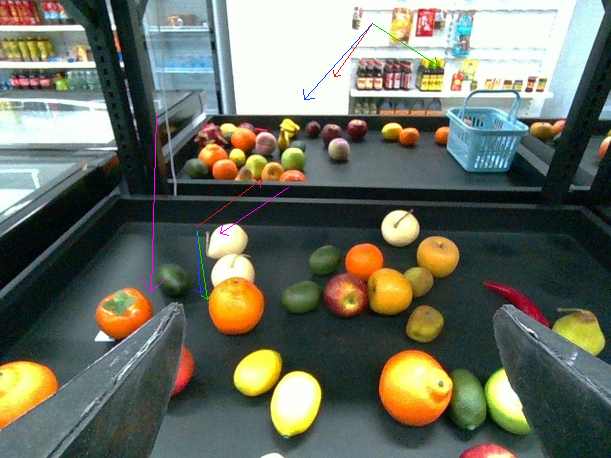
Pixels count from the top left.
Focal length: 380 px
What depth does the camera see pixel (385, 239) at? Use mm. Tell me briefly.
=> Looks like 931 mm.
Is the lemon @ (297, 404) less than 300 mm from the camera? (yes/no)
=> no
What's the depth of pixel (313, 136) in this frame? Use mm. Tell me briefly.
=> Roughly 1731 mm from the viewpoint.
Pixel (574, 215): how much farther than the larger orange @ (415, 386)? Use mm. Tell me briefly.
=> Around 452 mm, I think.
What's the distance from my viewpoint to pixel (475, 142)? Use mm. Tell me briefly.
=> Depth: 1299 mm.
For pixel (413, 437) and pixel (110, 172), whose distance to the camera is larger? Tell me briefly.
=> Pixel (110, 172) lies farther out.
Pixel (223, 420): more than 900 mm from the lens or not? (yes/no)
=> no
